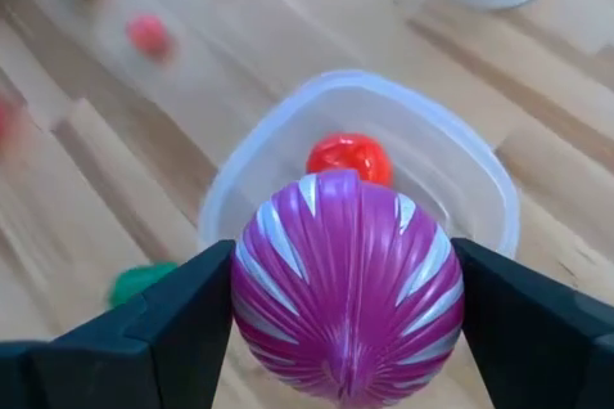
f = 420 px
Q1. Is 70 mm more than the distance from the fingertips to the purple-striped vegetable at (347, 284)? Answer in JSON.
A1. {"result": true}

